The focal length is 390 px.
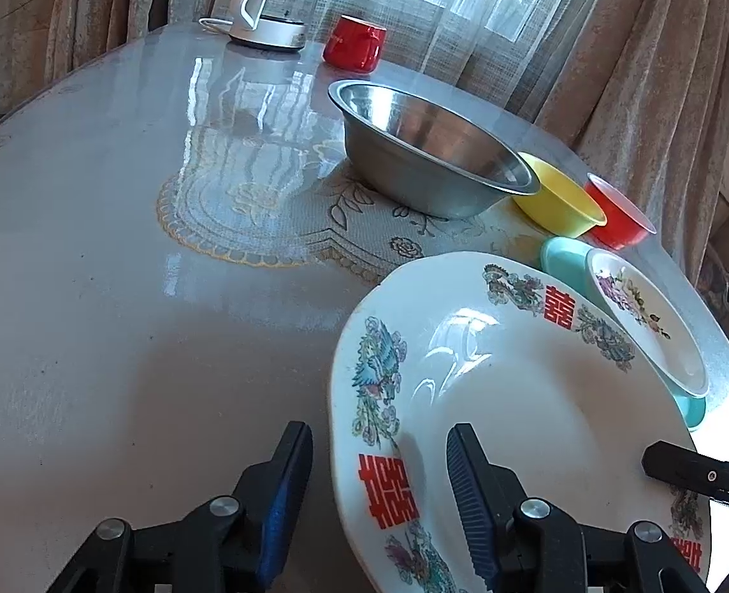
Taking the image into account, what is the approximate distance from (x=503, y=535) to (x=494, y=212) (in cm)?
30.5

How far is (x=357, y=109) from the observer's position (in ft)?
0.957

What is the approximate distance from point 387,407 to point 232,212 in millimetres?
143

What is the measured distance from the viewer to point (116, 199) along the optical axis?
18.1 centimetres

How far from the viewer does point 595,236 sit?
41.5 cm

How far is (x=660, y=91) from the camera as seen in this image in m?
0.783

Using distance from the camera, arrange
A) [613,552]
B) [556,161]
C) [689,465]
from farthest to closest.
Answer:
1. [556,161]
2. [689,465]
3. [613,552]

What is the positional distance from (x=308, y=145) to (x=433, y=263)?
18.6 centimetres

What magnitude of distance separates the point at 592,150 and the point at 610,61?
298mm

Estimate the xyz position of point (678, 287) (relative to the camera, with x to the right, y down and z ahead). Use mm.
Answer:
(486, -26, 464)

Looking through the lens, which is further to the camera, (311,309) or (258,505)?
(311,309)

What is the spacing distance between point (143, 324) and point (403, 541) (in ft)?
0.402

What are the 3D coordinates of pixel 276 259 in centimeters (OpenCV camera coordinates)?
(-4.3, -1.8, 18.9)

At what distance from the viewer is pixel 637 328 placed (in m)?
0.270

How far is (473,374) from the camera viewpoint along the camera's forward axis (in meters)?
0.167

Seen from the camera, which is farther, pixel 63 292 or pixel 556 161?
pixel 556 161

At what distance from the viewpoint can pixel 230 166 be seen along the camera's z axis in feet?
0.783

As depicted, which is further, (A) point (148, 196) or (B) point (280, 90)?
(B) point (280, 90)

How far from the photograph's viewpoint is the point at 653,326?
0.285 meters

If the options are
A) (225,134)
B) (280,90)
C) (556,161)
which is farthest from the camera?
(556,161)

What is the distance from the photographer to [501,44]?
97.0 cm

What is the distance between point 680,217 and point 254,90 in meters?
1.443

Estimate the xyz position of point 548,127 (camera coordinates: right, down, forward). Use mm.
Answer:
(551, -524, 1018)
